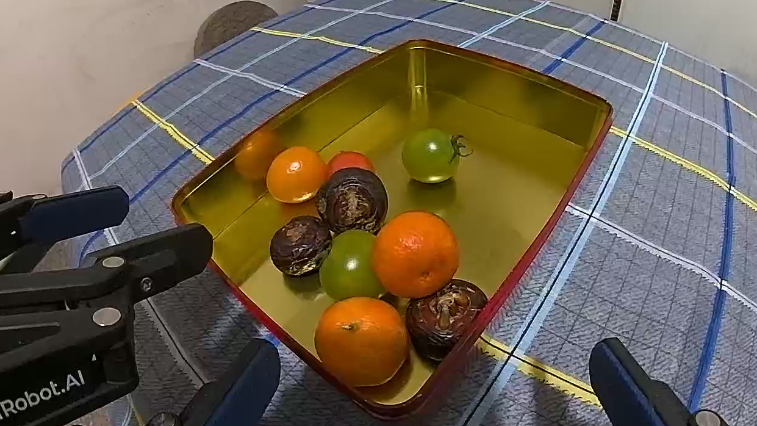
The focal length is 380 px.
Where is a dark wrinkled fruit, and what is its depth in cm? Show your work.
Position in the image: (438, 318)
Edge pixels: (413, 346), (468, 281)
Apparent size = √((468 − 413)² + (346 − 281)²) = 85 px
Actual size ≈ 3.8 cm
Depth = focal length × actual size / apparent size = 380 × 3.8 / 85 = 17.0 cm
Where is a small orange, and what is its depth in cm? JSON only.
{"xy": [296, 175], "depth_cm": 21.3}
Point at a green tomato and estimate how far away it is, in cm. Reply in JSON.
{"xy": [347, 274], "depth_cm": 16.5}
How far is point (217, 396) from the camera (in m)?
0.07
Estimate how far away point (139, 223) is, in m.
0.23
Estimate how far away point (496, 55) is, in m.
0.37
